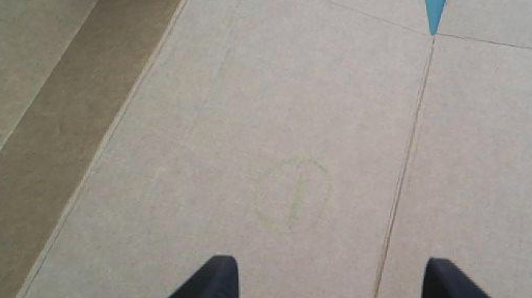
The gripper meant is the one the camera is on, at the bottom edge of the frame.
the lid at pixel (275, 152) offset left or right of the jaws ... left: 36 mm
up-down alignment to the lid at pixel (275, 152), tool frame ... down: 46 mm
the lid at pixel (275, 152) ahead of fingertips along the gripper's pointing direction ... 225 mm
